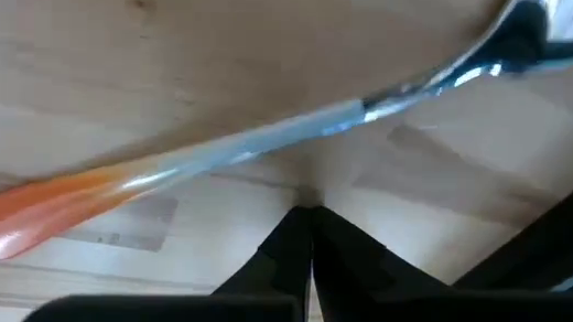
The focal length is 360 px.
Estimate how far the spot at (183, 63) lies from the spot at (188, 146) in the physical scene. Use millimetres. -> 20
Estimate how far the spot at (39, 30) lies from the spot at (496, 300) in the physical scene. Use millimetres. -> 78
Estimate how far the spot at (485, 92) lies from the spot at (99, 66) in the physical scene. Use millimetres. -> 86
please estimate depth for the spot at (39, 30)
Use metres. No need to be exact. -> 0.06
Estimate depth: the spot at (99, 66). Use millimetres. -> 66
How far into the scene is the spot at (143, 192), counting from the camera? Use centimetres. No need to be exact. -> 9
